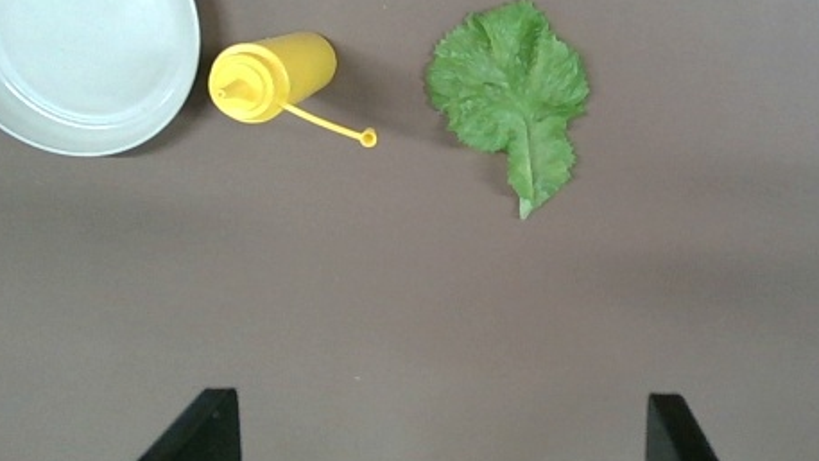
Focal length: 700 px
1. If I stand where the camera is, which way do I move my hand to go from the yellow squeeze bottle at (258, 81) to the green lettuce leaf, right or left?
Right.
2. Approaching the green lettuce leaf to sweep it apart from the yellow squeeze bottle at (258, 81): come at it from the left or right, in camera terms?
Left.
